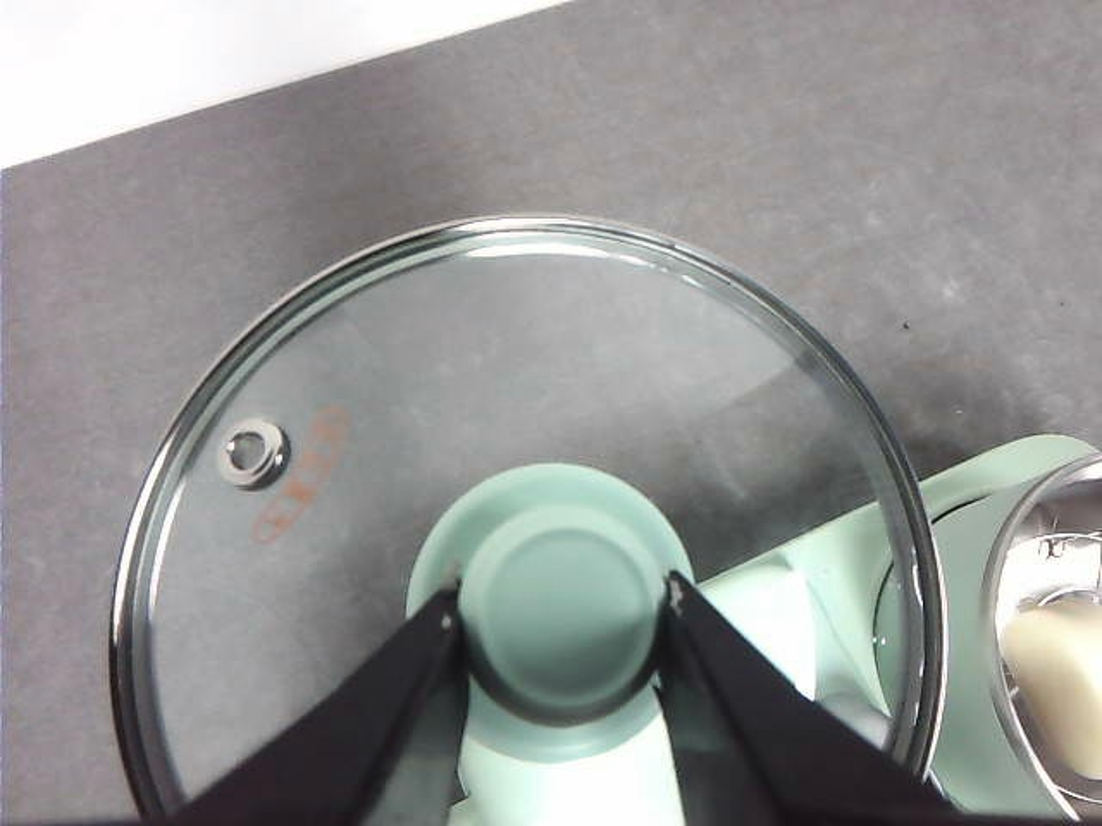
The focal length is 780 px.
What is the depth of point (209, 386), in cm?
14.8
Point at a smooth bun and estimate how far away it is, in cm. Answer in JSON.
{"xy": [1054, 663], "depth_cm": 30.3}
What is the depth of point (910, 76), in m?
0.53
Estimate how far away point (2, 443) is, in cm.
41.1
